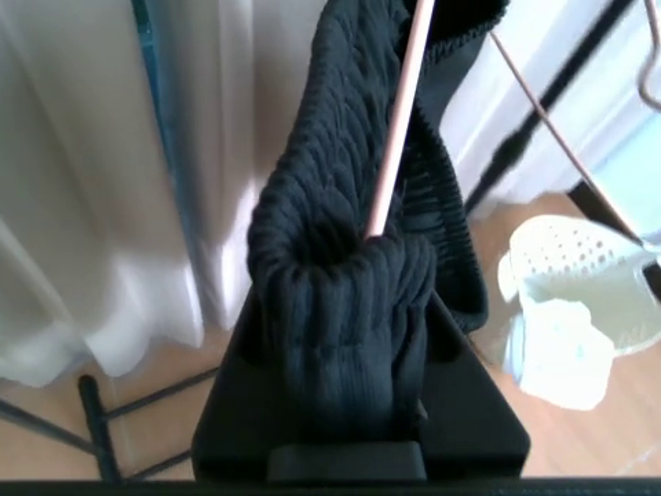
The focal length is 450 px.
### Next, the distance between the spot at (484, 244) and the spot at (148, 412). In cm, please.
110.2

### depth of the spot at (484, 244)
In cm, please.
146.3

### In this picture, how far from the camera is the spot at (77, 75)? In cm, please.
46.4

### What is the true 3D distance from the spot at (526, 412) to the spot at (8, 110)? In cm, please.
131.7

